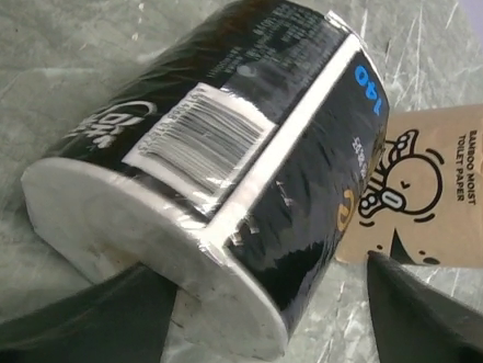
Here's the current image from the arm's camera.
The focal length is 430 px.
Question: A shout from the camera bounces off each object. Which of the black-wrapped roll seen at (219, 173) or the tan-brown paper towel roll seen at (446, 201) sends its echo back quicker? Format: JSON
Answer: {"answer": "the black-wrapped roll"}

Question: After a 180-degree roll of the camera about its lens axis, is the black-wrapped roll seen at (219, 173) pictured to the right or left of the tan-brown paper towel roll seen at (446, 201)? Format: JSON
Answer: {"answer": "right"}

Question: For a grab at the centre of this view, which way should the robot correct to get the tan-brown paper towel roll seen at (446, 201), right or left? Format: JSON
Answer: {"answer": "right"}

